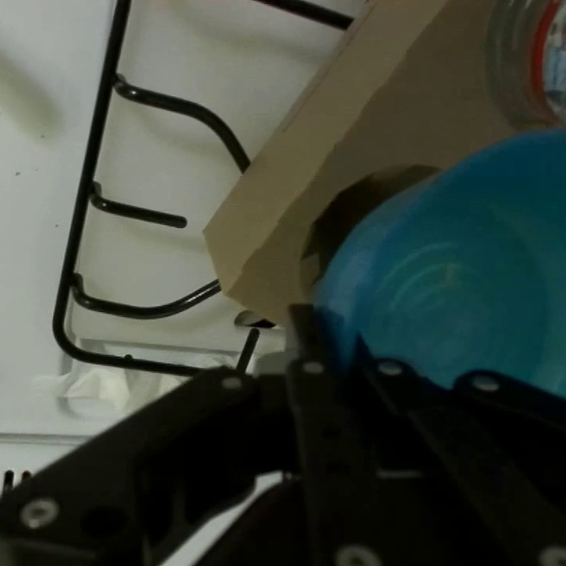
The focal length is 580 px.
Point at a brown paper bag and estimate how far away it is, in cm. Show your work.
Pixel: (396, 111)
Edge pixels: (211, 258), (486, 30)
Apparent size = sqrt((486 - 211)^2 + (258 - 30)^2) = 357 px
Physical size: about 14.8 cm
Depth = focal length * physical size / apparent size = 580 * 14.8 / 357 = 24.0 cm
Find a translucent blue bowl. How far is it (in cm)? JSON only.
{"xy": [522, 272], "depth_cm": 19.8}
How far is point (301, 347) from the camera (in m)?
0.140
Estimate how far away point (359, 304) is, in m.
0.146
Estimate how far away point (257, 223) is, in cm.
25.8
